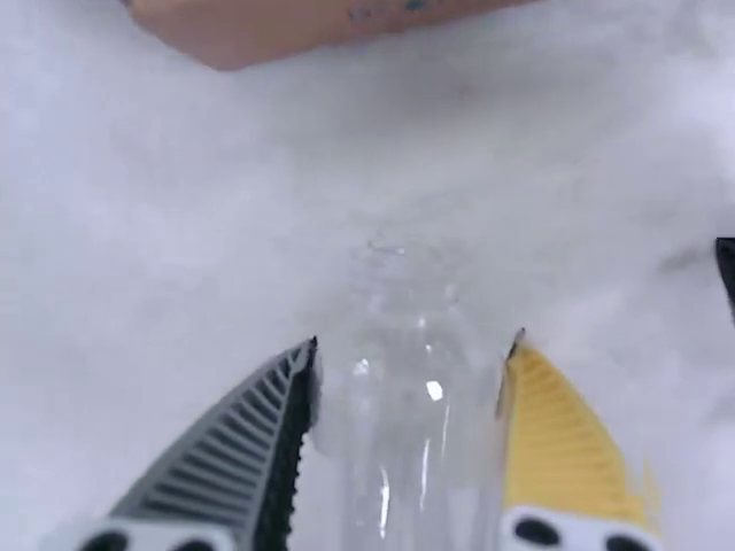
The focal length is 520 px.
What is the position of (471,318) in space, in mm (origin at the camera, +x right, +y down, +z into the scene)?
(28, 12, 142)

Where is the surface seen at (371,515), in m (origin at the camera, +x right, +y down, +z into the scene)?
(0.001, 0.065, 0.142)

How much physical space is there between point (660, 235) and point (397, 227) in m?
0.071

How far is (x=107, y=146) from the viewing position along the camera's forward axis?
0.455ft

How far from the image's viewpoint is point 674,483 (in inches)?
5.93

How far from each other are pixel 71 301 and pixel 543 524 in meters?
0.130

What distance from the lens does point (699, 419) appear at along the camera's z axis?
148 millimetres

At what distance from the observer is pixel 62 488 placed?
0.494 ft

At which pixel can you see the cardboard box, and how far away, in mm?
(286,24), 107 mm

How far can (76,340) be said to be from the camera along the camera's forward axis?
0.476ft

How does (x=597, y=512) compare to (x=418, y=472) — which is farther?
(x=418, y=472)

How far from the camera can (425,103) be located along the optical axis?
0.451 feet

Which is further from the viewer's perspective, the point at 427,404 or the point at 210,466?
the point at 427,404

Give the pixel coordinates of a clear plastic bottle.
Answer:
[397,459]

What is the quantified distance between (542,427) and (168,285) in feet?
0.335

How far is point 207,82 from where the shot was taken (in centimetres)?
13.7

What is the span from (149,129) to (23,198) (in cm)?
3.9

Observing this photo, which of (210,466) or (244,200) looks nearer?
(210,466)

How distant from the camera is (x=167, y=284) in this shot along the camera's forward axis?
143 mm
